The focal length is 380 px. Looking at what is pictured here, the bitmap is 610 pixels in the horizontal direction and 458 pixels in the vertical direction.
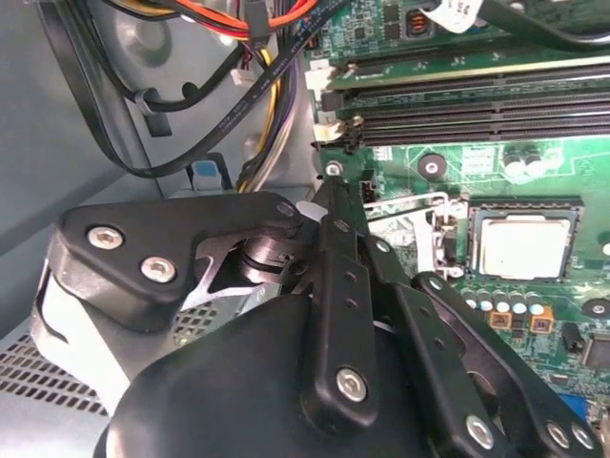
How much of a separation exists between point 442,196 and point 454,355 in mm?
98

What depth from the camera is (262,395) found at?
6.3 centimetres

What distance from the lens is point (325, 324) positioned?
76 millimetres

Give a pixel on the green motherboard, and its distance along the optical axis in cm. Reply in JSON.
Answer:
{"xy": [562, 176], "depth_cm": 14.9}

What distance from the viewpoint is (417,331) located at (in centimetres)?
8.5

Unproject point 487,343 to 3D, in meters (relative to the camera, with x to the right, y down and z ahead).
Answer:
(0.047, 0.030, 0.097)

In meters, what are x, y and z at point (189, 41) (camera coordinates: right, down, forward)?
(-0.054, -0.087, 0.176)

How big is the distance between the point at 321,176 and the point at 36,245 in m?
0.133

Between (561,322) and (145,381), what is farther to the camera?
(561,322)

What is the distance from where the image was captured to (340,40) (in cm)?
14.6

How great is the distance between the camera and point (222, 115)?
0.192m

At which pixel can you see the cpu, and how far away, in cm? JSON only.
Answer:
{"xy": [522, 247], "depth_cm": 16.3}

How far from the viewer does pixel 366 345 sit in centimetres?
7.5

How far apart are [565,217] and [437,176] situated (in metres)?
0.054

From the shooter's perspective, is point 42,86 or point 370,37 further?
point 42,86

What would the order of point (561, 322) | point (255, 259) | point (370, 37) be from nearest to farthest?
point (255, 259) → point (370, 37) → point (561, 322)

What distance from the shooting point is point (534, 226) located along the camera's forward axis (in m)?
0.156

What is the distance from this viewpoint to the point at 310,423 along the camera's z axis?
62 millimetres

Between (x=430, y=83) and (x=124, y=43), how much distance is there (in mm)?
149
